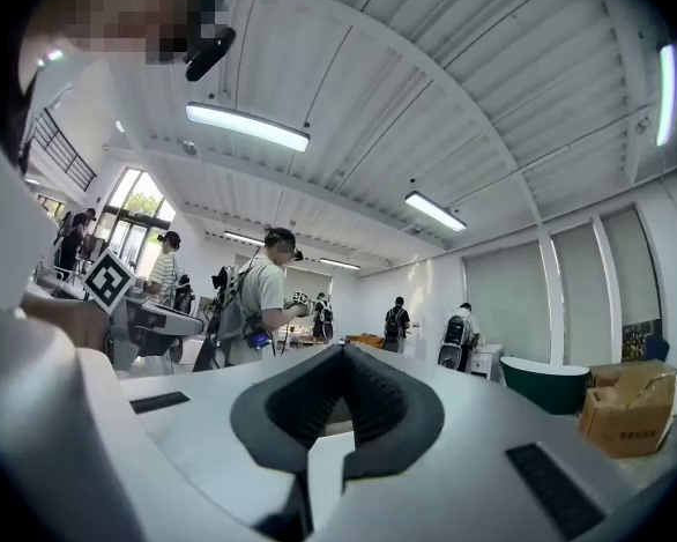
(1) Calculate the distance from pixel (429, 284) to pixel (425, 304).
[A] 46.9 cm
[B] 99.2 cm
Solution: A
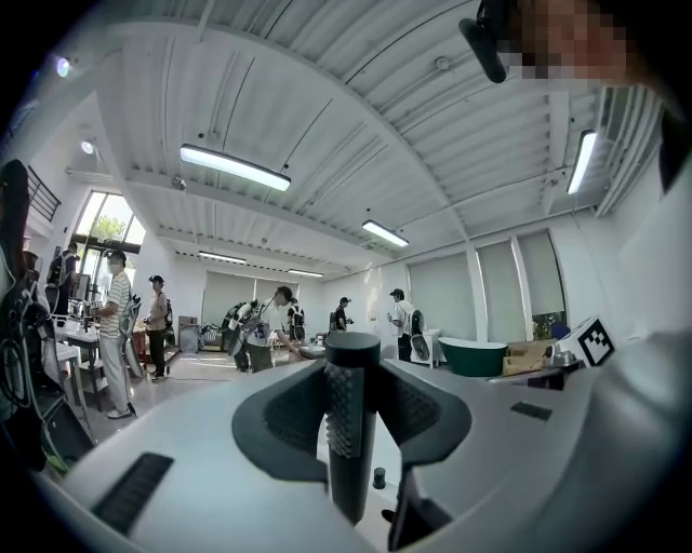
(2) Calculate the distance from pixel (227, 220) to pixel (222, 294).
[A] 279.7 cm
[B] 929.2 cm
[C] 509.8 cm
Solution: A
